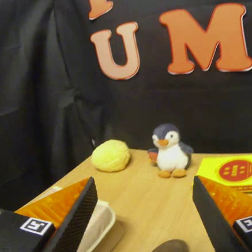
the yellow plush ball at (x=110, y=155) width across (millimeters)	168
